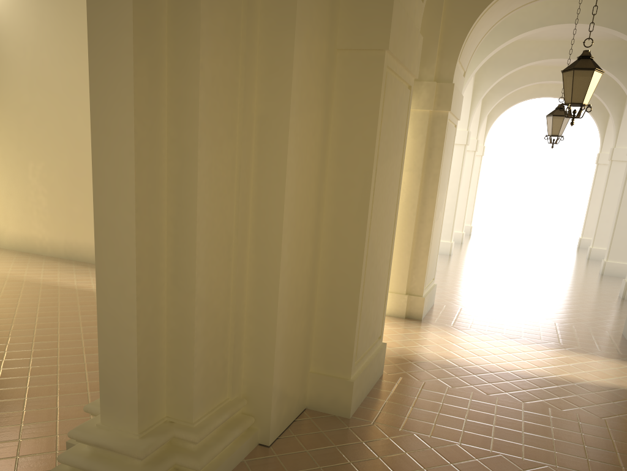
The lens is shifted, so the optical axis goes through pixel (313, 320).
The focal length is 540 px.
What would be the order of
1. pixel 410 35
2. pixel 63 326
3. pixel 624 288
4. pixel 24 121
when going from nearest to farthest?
pixel 410 35, pixel 63 326, pixel 24 121, pixel 624 288

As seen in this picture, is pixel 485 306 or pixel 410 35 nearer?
pixel 410 35

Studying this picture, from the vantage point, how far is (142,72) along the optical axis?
3423 mm

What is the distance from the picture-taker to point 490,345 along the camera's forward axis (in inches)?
339

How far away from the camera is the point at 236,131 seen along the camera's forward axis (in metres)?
4.14

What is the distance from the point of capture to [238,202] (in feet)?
14.1

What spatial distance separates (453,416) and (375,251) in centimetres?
202

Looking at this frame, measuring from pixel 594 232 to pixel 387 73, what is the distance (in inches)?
704

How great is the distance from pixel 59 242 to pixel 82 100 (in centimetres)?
321

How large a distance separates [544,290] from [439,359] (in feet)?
23.2

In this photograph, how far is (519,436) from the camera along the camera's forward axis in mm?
5605

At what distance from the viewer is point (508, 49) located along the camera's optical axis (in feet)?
53.1

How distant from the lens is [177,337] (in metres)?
4.13

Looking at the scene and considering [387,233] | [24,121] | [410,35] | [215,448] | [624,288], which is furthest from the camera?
[624,288]

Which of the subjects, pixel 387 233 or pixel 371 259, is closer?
pixel 371 259

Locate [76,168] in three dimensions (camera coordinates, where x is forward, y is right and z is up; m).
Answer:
(11.77, -5.21, 3.35)

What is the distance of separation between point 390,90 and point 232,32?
185 cm

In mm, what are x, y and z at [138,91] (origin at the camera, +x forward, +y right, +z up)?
(3410, -1116, 1457)

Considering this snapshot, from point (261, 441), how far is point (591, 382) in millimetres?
4879

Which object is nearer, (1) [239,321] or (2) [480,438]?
(1) [239,321]

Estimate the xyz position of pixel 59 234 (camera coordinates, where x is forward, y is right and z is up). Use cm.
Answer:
(1237, -587, 199)

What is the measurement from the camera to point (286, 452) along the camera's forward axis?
4.92 metres

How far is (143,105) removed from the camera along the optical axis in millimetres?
3482
